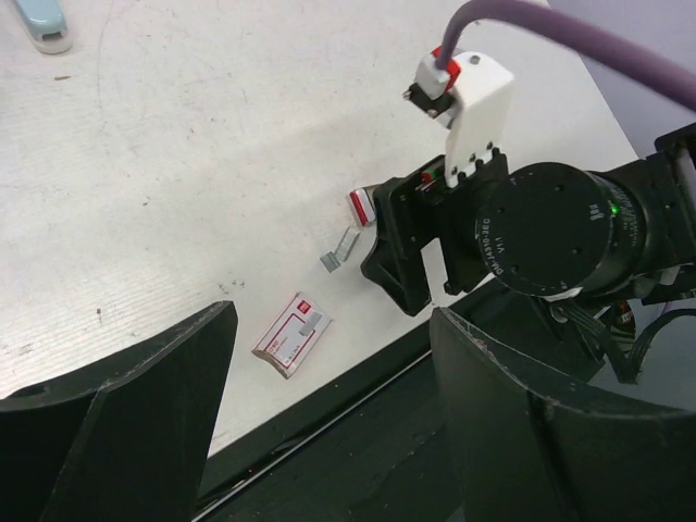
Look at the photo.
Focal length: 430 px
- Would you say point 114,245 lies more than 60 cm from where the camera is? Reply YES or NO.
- NO
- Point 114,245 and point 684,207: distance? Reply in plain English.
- Approximately 37.7 cm.
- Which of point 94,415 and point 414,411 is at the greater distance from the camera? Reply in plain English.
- Point 414,411 lies farther out.
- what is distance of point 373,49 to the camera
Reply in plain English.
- Estimated at 51.1 cm.
